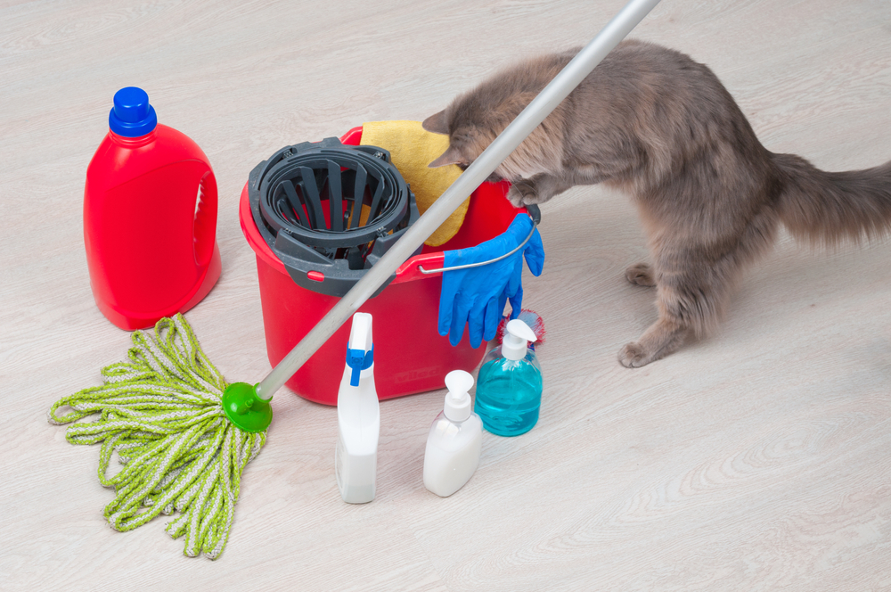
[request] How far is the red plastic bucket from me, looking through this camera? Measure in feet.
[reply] 5
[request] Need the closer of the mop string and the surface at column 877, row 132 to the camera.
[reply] mop string
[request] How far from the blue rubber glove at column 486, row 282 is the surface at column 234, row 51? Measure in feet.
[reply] 3
